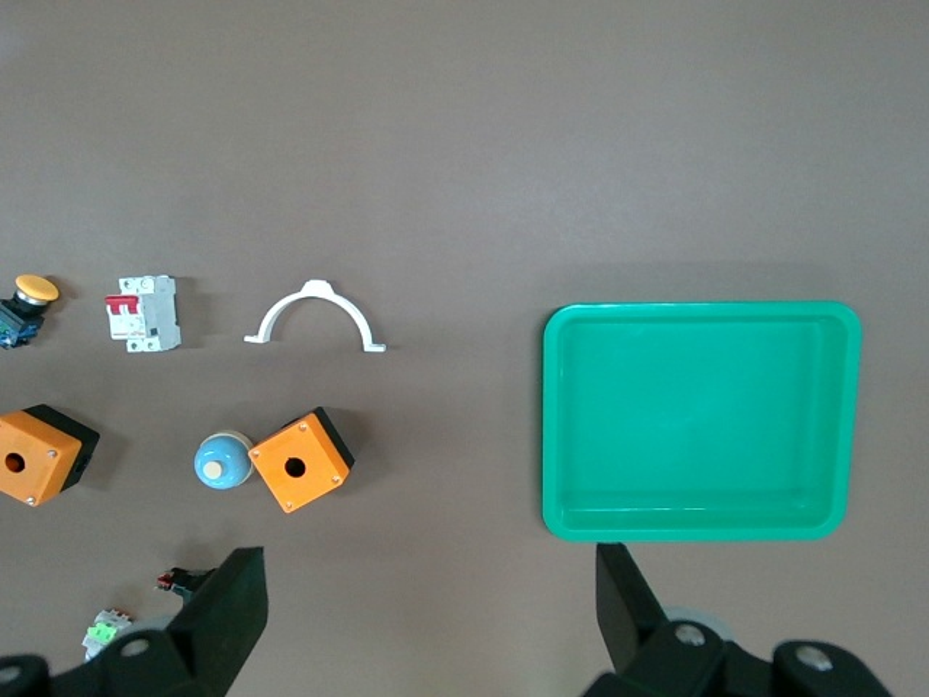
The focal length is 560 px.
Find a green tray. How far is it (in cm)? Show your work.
Position in the image: (552, 437)
Edges: (544, 423), (854, 420)
Size in the image = √((854 - 544)² + (423 - 420)²) = 310 px
Physical size ≈ 33.0 cm
Depth = focal length · physical size / size in the image = 560 · 33.0 / 310 = 59.6 cm
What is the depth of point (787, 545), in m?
0.64
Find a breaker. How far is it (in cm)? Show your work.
Position in the image: (142, 317)
Edges: (139, 277), (146, 351)
Size in the image = √((146 - 139)² + (351 - 277)²) = 74 px
Physical size ≈ 7.6 cm
Depth = focal length · physical size / size in the image = 560 · 7.6 / 74 = 57.5 cm
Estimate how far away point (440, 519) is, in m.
0.65
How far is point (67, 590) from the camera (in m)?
0.67
